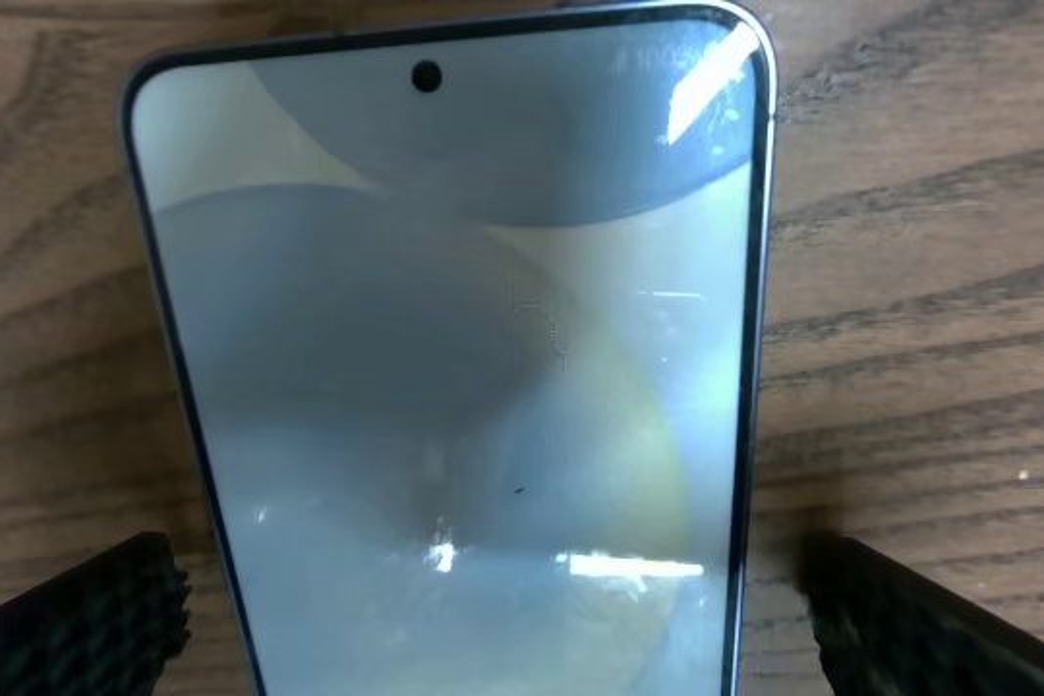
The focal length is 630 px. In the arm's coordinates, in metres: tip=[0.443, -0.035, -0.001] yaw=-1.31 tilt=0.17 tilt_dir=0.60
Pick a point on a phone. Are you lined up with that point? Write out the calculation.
Phone: pixel (455, 203)
Where the gripper would land: (478, 571)
Gap right in the picture ≈ -0.002 m
Gap up in the picture ≈ 0.055 m
Picture right, in the arm's axes = (cos(yaw), sin(yaw)) = (cos(-1.31), sin(-1.31)) = (0.258, -0.966)
Picture up, in the arm's axes = (-sin(yaw), cos(yaw)) = (0.966, 0.258)
Move = gap right × picture right + gap up × picture up = -0.002 × (0.258, -0.966) + 0.055 × (0.966, 0.258) = (0.053, 0.016) m
Target = tip + move = (0.443, -0.035) + (0.053, 0.016) = (0.496, -0.019) m
Length of the move = √(0.053² + 0.016²) = 0.055 m
Lined up (within 0.02 m)? 0.055 ≥ 0.02, so no
